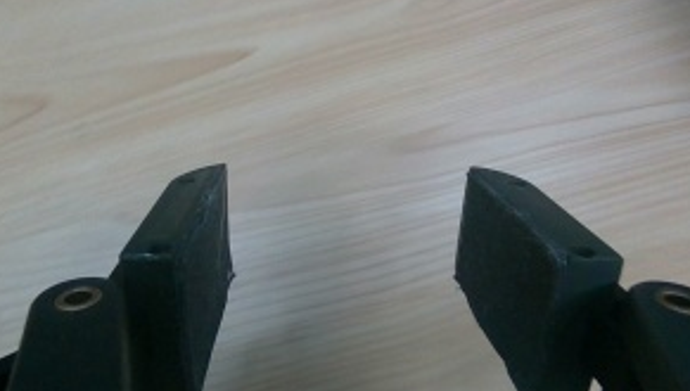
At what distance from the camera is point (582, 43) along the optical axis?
198mm

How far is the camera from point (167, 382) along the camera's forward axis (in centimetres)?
7.8

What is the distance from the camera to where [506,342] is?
0.092 meters

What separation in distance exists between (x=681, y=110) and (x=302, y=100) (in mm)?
131

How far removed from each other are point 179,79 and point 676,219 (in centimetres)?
16.7

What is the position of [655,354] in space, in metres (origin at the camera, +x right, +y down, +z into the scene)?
(0.037, 0.019, 0.065)

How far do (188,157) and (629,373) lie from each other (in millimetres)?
131

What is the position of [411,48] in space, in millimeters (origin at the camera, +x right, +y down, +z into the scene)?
(24, -53, 189)

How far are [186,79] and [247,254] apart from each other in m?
0.069

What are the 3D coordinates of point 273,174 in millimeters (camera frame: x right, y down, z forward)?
(-23, -7, 161)

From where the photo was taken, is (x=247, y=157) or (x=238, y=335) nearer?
(x=238, y=335)

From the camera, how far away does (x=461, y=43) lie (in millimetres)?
193

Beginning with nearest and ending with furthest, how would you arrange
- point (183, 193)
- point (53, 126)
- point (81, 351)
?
point (81, 351) → point (183, 193) → point (53, 126)

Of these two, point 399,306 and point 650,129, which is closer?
point 399,306

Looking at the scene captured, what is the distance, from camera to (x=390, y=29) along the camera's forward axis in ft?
0.633

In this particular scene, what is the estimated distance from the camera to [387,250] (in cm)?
15.4

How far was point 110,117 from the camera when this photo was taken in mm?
165

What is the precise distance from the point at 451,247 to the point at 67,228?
11.5 cm

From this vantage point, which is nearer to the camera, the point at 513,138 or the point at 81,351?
the point at 81,351

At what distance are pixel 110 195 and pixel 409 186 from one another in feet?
0.304

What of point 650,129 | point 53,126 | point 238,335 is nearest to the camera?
point 238,335

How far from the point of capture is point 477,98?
7.16 inches

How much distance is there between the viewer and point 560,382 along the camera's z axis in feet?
0.272
